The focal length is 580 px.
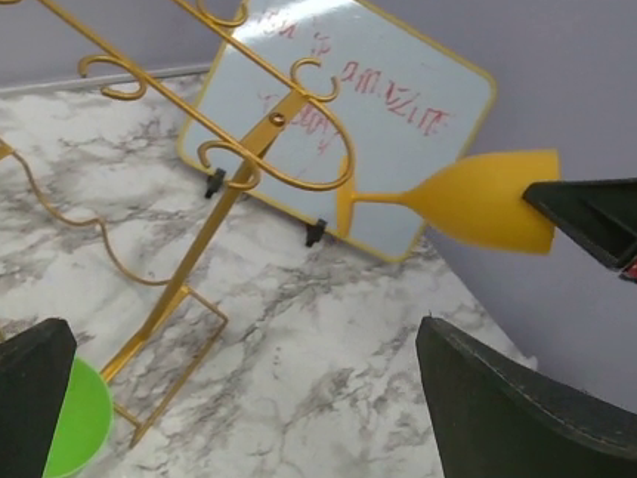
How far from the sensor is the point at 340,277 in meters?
0.79

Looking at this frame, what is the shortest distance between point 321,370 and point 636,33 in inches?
21.62

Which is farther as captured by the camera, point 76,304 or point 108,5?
point 108,5

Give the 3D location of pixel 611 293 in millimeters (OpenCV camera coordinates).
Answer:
(405, 77, 834)

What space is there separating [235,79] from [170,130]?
12.7 centimetres

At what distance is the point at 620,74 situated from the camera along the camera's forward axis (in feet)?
2.46

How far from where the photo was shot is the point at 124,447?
1.661 ft

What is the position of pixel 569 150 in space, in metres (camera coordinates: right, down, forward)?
(0.339, -0.120, 0.816)

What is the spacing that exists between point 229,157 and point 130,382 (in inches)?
12.56

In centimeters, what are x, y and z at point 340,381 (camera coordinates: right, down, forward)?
(2.5, 16.7, 68.0)

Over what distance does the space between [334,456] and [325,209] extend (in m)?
0.32

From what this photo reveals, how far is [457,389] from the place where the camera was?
0.395ft

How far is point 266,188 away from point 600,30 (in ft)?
1.50

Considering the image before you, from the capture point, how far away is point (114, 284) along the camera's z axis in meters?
0.60

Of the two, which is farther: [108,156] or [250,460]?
[108,156]

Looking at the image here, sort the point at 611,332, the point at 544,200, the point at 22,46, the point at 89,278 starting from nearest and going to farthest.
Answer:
the point at 544,200 < the point at 89,278 < the point at 22,46 < the point at 611,332

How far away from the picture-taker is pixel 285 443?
59.4 cm

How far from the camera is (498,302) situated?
93.7 cm

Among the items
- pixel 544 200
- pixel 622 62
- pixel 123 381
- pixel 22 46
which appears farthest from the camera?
pixel 622 62

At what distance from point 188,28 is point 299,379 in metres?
0.53

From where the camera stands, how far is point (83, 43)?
0.73 meters

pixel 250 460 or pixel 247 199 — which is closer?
pixel 250 460

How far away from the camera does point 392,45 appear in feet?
2.48
